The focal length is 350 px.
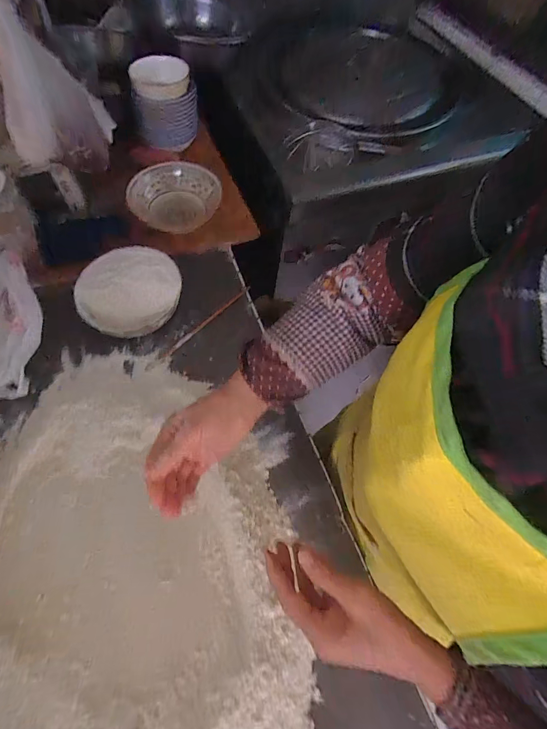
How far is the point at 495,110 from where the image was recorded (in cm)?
113.9

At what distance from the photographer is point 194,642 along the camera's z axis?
1.482 feet

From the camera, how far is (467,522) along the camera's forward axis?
0.753 ft

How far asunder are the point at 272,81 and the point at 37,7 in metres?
0.847

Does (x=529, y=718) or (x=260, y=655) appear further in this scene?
(x=260, y=655)

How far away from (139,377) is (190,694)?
42.8cm

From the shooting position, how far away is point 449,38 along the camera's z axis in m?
1.077

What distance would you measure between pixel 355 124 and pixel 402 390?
1.102 m

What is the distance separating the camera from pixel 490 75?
1.134 metres

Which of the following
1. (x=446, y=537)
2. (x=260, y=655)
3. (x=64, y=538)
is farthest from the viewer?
(x=64, y=538)

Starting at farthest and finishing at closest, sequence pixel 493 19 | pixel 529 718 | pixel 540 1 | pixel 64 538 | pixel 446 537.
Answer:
1. pixel 540 1
2. pixel 493 19
3. pixel 64 538
4. pixel 529 718
5. pixel 446 537

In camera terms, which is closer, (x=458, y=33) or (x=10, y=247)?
(x=10, y=247)

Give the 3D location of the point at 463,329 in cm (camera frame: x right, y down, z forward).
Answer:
(10.4, -2.1, 20.5)

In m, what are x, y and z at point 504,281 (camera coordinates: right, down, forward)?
(0.113, -0.042, 0.182)

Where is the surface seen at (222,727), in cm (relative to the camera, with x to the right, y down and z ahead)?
(-5.7, 38.9, 40.0)

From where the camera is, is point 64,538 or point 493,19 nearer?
point 64,538

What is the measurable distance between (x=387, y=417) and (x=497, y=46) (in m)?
1.485

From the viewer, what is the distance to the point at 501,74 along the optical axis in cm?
112.2

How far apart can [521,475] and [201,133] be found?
0.923m

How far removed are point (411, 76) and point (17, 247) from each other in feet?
4.202

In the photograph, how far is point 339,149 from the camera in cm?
100.7

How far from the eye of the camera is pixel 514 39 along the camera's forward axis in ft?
3.964

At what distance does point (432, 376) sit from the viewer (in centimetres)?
21.8
